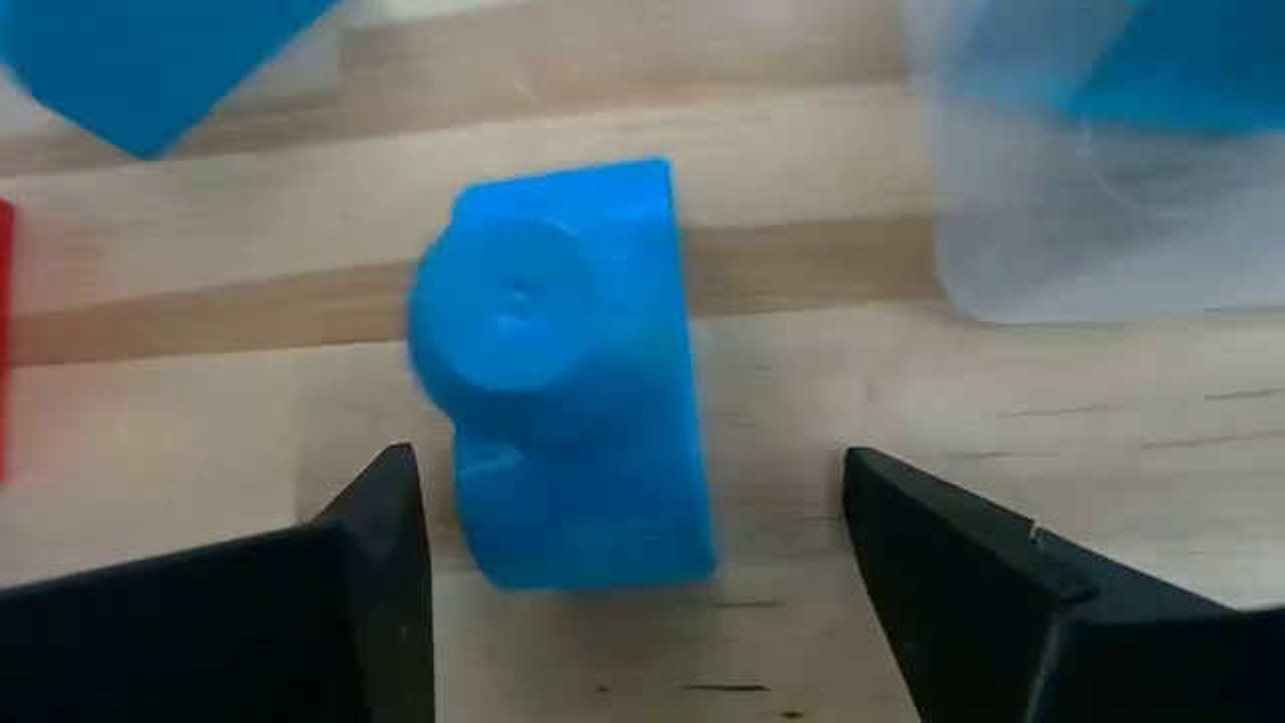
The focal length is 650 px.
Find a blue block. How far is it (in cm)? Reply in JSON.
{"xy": [547, 314], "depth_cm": 7.2}
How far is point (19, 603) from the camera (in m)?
0.042
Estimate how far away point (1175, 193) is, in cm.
11.7
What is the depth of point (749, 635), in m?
0.113
